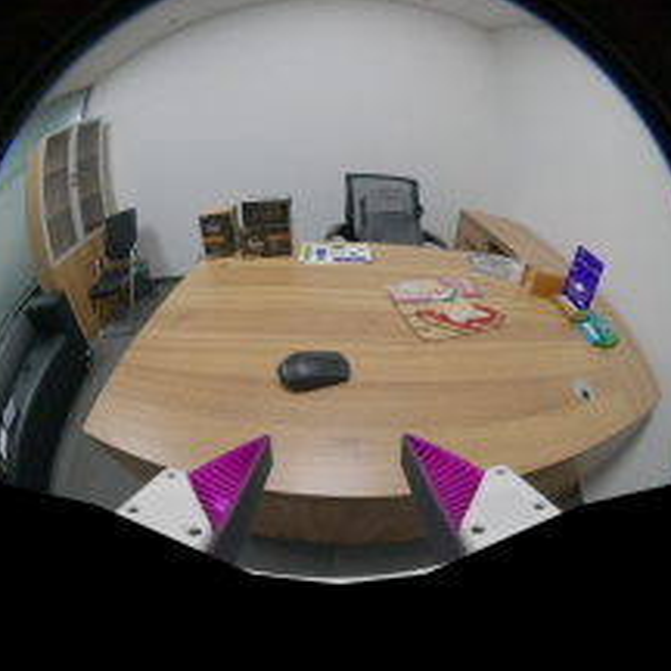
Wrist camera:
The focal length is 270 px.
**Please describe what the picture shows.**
A two-jawed gripper faces a wooden desk holding a dark computer mouse, an illustrated mat, boxes and other small items, with a mesh-backed chair behind it.

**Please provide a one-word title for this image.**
Workspace

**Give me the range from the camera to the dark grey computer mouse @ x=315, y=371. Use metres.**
0.391 m

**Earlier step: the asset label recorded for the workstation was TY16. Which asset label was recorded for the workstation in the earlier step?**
Asset label TY16

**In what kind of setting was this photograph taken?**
The photograph was taken in an office with white walls.

